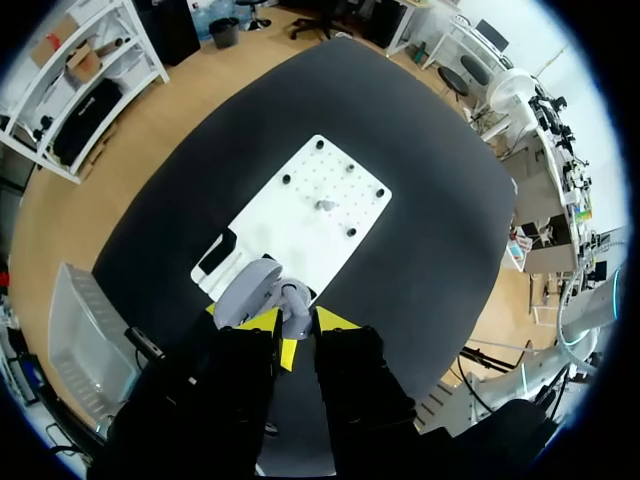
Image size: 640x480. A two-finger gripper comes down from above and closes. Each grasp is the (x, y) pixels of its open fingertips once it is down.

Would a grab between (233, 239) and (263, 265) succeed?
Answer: No

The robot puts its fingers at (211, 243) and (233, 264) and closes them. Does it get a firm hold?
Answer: Yes

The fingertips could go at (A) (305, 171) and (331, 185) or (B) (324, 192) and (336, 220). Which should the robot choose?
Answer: B

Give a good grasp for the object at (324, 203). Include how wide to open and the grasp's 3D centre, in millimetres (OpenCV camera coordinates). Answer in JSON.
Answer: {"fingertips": [[319, 219], [327, 197]], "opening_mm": 35, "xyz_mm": [25, -36, 298]}

